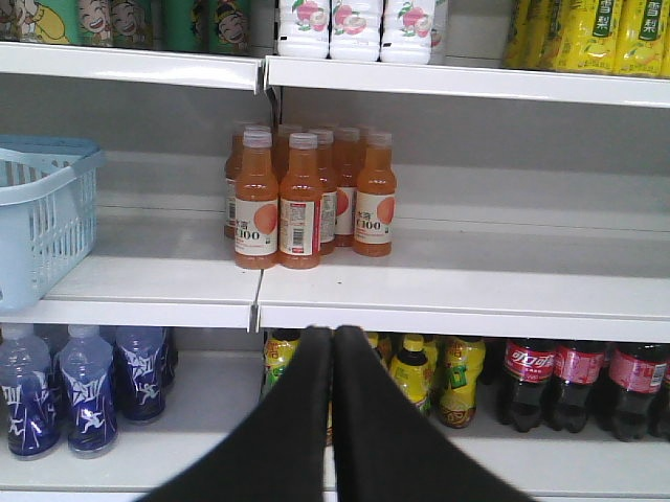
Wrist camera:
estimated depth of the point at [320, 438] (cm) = 7.4
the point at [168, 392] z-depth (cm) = 95.6
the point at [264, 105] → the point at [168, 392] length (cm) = 55.3
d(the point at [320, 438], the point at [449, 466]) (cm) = 1.8
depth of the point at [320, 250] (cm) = 82.4
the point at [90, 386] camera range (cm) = 76.4
